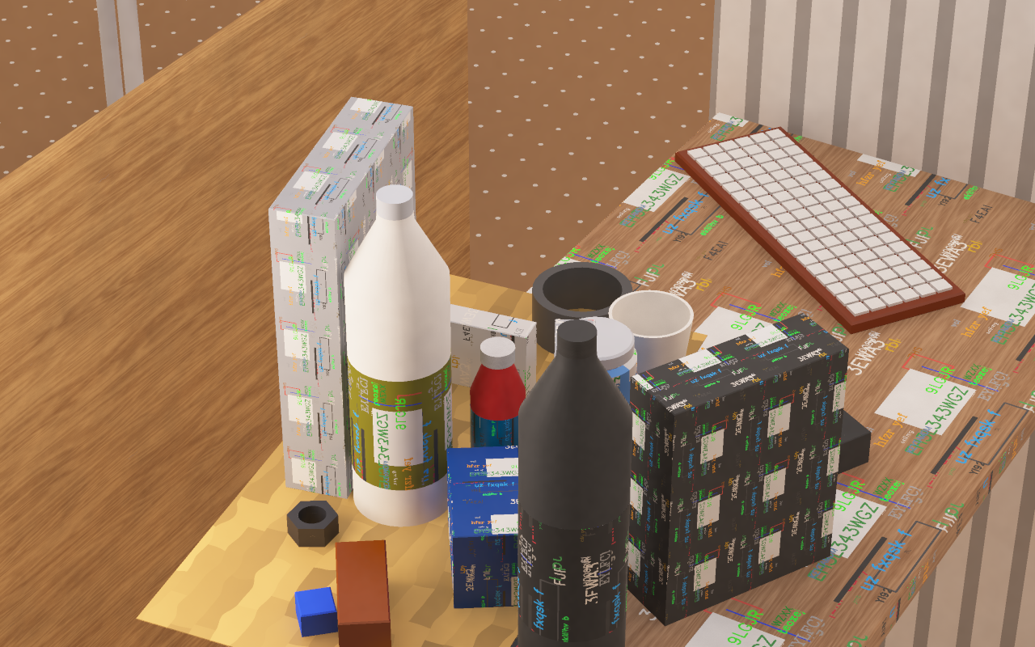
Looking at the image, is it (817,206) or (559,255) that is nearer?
(817,206)

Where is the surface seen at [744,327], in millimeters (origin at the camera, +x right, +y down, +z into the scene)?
(219, 4, 2469)

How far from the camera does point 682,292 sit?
99.17 inches

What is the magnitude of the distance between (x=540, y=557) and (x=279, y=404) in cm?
90.0

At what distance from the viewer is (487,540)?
6.845 feet

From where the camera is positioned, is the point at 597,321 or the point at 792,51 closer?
the point at 597,321

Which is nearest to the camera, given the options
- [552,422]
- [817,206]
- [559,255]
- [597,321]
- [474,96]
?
[552,422]

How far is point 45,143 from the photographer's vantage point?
412.1cm

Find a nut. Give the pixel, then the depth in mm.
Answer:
(312,523), 2186 mm

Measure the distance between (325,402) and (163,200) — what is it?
16.79 inches

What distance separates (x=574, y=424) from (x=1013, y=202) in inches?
35.35

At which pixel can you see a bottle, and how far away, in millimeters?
[399,367], 2119 millimeters

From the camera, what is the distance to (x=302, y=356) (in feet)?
7.124

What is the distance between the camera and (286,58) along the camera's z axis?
2646 millimetres

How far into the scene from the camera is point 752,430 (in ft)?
6.713

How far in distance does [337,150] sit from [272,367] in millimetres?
675

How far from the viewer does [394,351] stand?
2.110 meters

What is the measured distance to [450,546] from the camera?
2157 millimetres

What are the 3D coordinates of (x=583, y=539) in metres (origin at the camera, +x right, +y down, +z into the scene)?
(0.051, 0.167, 1.975)
